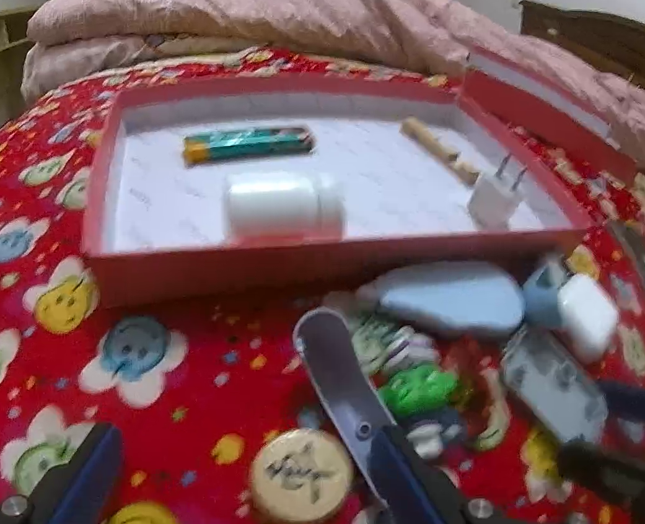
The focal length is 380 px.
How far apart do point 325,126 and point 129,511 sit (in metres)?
0.263

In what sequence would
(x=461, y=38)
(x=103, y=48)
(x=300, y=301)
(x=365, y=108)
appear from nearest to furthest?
1. (x=300, y=301)
2. (x=365, y=108)
3. (x=103, y=48)
4. (x=461, y=38)

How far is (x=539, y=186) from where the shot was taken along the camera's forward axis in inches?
9.63

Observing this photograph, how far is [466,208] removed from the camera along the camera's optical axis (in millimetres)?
228

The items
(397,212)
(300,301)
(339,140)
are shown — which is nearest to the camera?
(300,301)

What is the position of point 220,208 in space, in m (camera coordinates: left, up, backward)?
(0.050, 0.028, -0.185)

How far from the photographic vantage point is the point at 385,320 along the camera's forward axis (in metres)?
0.153

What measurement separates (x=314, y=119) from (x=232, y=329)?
0.634 feet

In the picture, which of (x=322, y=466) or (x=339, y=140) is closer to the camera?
(x=322, y=466)

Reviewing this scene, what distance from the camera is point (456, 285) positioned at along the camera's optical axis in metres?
0.161

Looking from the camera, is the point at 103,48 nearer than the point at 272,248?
No

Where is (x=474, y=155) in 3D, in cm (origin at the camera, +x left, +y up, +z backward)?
(-12.8, 9.0, -28.9)

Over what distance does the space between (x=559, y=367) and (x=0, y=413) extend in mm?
239

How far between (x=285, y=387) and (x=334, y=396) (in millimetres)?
20

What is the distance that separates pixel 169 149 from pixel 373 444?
0.204 m

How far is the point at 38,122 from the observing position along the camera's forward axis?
11.43 inches

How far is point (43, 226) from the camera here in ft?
0.520

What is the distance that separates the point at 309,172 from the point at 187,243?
8.9 centimetres

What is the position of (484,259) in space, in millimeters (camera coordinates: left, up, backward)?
(-82, 4, -181)

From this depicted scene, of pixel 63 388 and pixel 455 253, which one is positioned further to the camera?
pixel 455 253

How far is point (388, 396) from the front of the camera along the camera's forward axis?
0.123 meters

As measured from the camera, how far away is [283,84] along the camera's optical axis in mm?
261

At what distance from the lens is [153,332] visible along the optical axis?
0.132m
